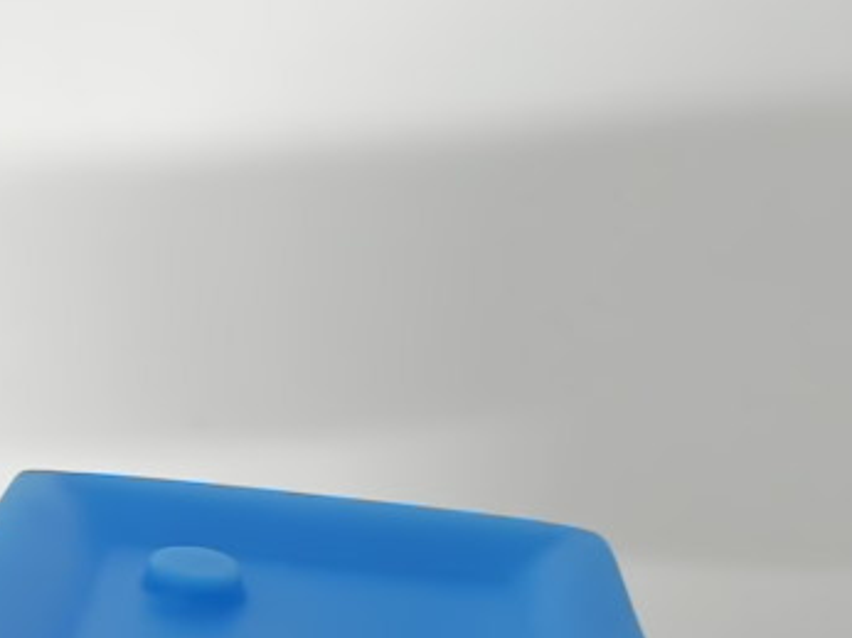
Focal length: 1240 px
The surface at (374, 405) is 0.000 metres above the tabletop.
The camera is 0.196 metres above the tabletop.
